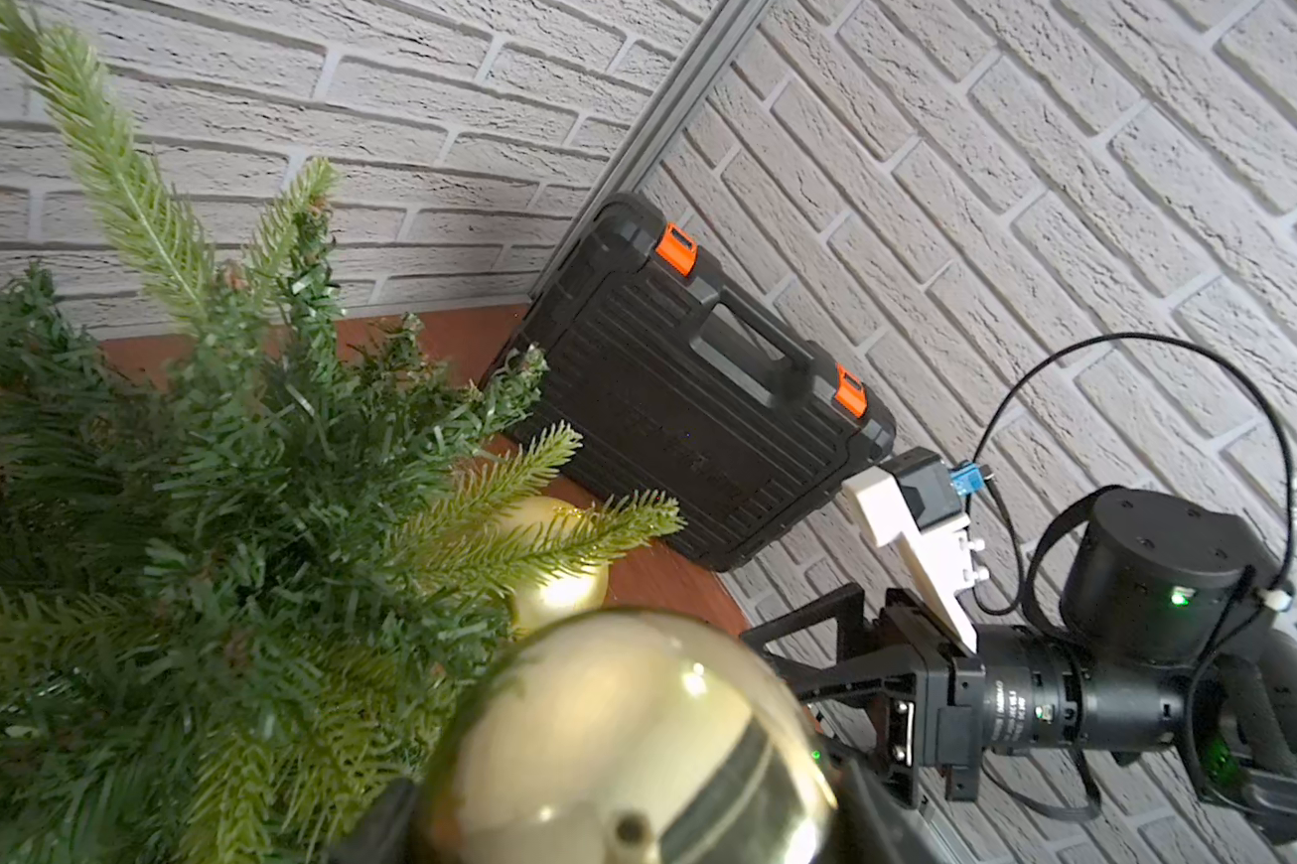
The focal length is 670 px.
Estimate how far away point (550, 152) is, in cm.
75.1
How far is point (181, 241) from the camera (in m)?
0.192
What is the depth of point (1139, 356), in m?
0.616
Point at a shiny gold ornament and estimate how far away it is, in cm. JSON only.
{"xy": [625, 815], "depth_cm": 7.1}
